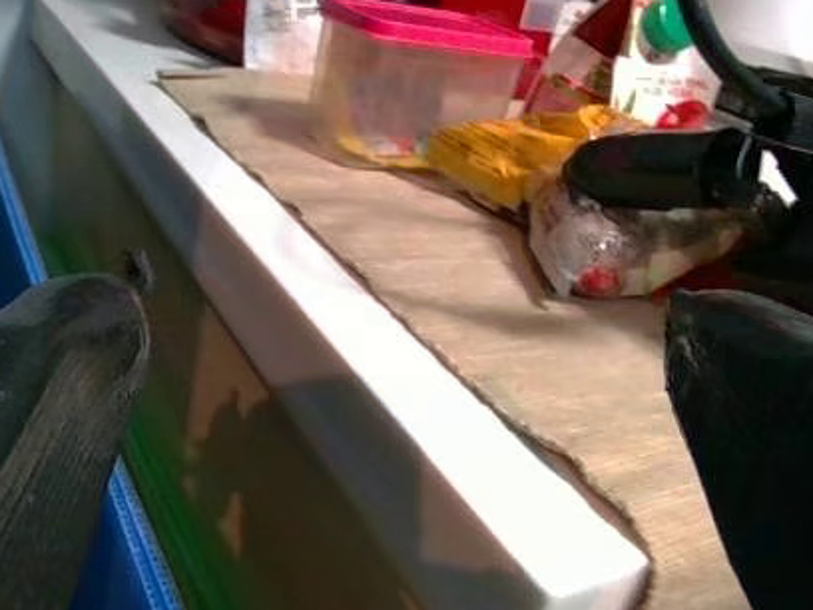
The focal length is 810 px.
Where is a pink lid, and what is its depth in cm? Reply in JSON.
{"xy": [397, 30], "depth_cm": 33.0}
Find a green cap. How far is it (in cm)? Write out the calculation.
Position in the image: (662, 22)
Opposite edges: (653, 2), (673, 52)
Size in pixels = √((673 - 653)² + (52 - 2)²) = 54 px
Actual size ≈ 2.5 cm
Distance = focal length × actual size / size in pixels = 810 × 2.5 / 54 = 37.5 cm
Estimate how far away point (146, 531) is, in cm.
25.6
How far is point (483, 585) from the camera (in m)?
0.17
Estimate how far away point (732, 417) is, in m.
0.08
